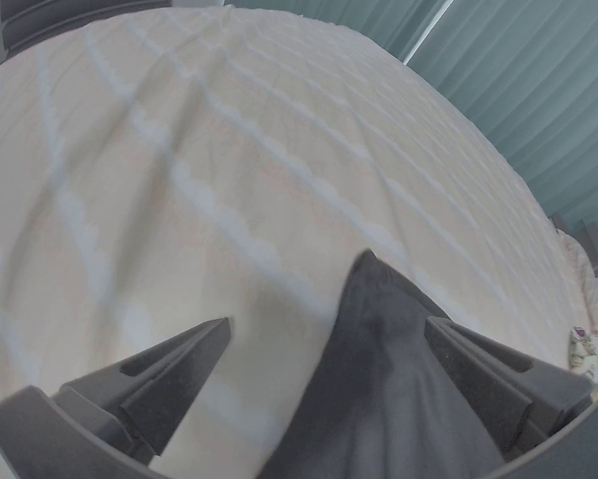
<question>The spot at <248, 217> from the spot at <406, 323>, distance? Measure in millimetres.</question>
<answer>roughly 131 millimetres</answer>
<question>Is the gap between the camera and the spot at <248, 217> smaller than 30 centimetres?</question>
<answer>yes</answer>
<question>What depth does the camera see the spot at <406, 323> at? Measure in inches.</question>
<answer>roughly 5.3 inches</answer>
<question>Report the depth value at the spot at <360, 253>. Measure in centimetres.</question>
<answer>roughly 15.3 centimetres</answer>
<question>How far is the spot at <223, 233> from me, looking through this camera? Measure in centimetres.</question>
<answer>roughly 12.6 centimetres</answer>
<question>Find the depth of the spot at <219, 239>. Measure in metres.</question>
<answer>roughly 0.124 metres</answer>
